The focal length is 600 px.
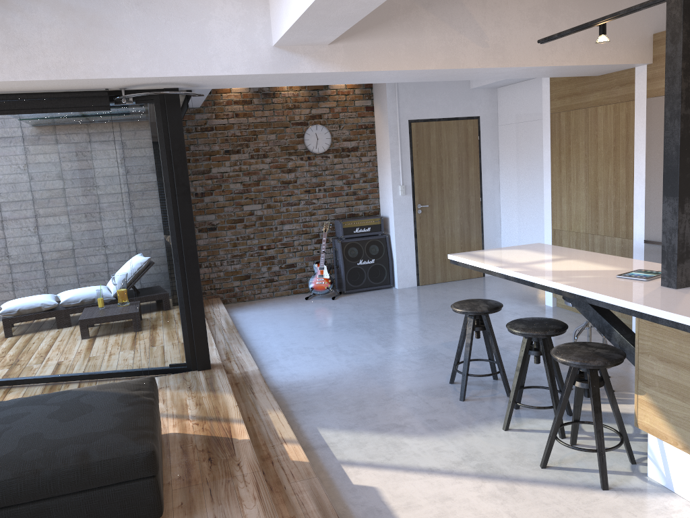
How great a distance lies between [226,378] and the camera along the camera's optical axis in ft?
14.1

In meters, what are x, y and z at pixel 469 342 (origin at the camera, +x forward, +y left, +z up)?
(4.09, -0.85, -0.51)

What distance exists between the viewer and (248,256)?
24.9 ft

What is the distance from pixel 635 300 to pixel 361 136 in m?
5.41

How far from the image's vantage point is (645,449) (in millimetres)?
3263

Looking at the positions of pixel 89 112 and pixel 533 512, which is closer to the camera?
pixel 533 512

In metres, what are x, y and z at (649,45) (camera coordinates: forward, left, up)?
(4.68, -2.39, 1.74)

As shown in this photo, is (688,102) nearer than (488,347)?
Yes

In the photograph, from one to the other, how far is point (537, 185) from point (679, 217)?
4.37 metres

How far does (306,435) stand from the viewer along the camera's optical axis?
12.3 feet

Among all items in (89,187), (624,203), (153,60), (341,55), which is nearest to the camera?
(153,60)

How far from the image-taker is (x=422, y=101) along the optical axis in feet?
24.6

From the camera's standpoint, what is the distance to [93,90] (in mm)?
4000

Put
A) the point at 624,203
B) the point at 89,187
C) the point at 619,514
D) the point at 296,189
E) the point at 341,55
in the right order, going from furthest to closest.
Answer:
the point at 296,189 → the point at 624,203 → the point at 89,187 → the point at 341,55 → the point at 619,514

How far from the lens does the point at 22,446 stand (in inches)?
99.5

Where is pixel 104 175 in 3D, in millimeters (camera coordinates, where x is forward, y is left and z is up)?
(4272, 1718, 661)

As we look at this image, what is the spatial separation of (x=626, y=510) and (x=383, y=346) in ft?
9.39

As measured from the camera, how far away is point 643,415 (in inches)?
113

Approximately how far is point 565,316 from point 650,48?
2543mm

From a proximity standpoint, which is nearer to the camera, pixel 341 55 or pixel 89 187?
pixel 341 55

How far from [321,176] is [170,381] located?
13.4ft

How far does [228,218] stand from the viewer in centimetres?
744

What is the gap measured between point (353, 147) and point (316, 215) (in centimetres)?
101
